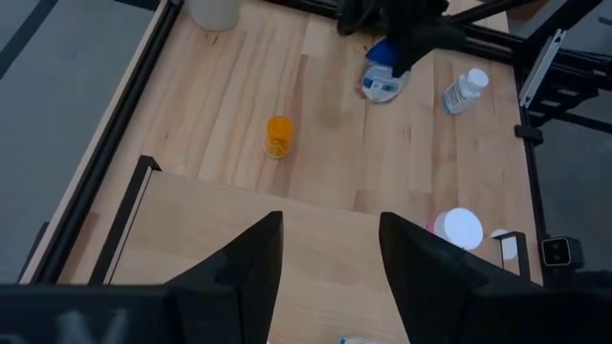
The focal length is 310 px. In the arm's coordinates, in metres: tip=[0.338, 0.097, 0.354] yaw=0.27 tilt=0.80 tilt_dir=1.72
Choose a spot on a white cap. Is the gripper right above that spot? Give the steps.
White cap: at (462, 225)
Spot straight below the gripper: (290, 289)
Gap right in the picture: about 0.148 m
Gap up in the picture: about 0.049 m
Picture right, in the arm's axes = (cos(yaw), sin(yaw)) = (cos(0.27), sin(0.27)) = (0.964, 0.267)
Picture up, in the arm's axes = (-sin(yaw), cos(yaw)) = (-0.267, 0.964)
Move = gap right * picture right + gap up * picture up = 0.148 * (0.964, 0.267) + 0.049 * (-0.267, 0.964) = (0.130, 0.087) m
New position = tip + move = (0.338, 0.097) + (0.130, 0.087) = (0.468, 0.184) m
Distance to move = sqrt(0.130^2 + 0.087^2) = 0.156 m
Lined up (within 0.02 m)? 0.156 >= 0.02, so no
